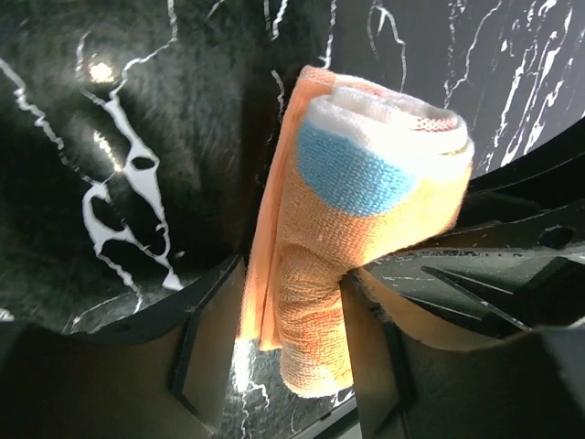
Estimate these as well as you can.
| L/R of the towel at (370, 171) w.r.t. gripper | right |
